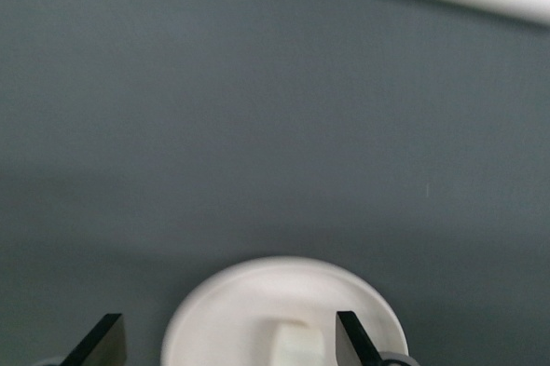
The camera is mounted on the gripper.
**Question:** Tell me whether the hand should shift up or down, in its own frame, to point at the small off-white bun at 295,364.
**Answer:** Shift down.

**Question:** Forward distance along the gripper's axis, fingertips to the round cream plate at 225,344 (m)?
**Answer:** I'd say 0.135m.

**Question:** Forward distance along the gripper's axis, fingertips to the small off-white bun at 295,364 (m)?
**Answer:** I'd say 0.133m.

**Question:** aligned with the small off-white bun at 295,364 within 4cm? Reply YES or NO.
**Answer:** NO

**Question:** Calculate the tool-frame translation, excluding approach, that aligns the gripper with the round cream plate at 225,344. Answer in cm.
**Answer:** Move the gripper 1.5cm left and 7.2cm down.

